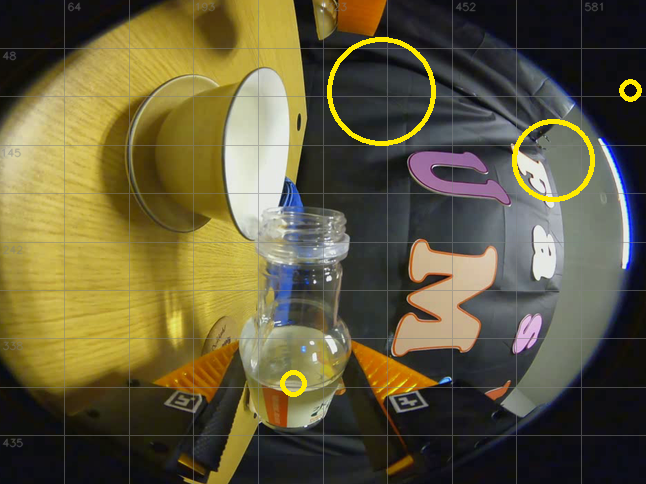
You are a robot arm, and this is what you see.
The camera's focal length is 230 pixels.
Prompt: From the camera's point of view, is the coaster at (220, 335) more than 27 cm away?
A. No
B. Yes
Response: A. No

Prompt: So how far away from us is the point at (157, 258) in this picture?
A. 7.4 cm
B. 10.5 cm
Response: B. 10.5 cm

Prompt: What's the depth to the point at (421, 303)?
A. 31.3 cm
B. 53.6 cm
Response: B. 53.6 cm

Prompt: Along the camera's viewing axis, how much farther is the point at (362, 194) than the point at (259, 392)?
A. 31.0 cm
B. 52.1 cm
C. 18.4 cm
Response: B. 52.1 cm

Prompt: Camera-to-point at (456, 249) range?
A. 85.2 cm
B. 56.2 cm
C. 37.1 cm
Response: B. 56.2 cm

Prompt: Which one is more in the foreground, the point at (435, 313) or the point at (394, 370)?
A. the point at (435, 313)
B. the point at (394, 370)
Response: B. the point at (394, 370)

